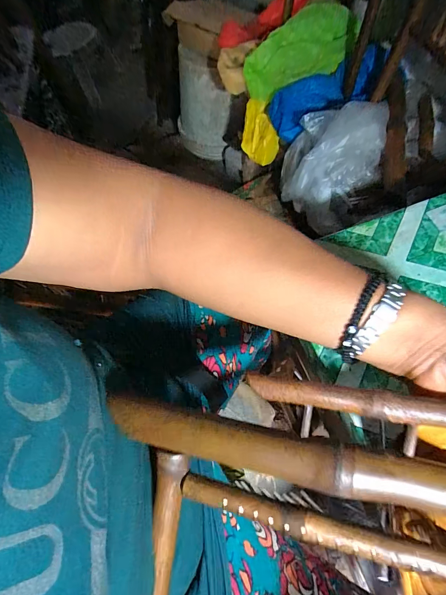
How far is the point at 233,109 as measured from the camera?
1.134m

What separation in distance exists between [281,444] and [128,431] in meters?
0.114

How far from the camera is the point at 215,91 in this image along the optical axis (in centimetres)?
111.2

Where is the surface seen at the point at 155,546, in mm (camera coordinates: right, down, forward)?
(-52, 192, 240)

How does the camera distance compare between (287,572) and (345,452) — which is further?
(287,572)

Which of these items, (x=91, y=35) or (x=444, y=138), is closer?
(x=444, y=138)

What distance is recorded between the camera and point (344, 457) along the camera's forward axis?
0.659 ft

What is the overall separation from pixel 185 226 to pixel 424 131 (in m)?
0.587

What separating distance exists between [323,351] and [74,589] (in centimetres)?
27.2

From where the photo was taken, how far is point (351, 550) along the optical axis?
0.195 metres

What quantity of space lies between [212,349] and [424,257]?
0.937ft

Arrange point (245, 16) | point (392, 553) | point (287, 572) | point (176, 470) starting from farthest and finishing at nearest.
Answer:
point (245, 16)
point (287, 572)
point (176, 470)
point (392, 553)

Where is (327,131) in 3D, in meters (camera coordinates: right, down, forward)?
(0.177, -0.276, 0.573)

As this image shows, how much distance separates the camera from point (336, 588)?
1.047 feet

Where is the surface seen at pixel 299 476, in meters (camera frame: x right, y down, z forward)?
(0.051, 0.119, 0.206)

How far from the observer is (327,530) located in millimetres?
203

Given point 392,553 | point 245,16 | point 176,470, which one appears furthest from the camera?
point 245,16

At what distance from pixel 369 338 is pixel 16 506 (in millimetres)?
221

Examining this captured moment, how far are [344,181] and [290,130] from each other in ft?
0.599

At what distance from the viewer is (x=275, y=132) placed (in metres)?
0.719

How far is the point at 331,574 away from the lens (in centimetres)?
33.6

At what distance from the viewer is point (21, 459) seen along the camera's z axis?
6.36 inches

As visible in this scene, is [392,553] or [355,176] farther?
[355,176]
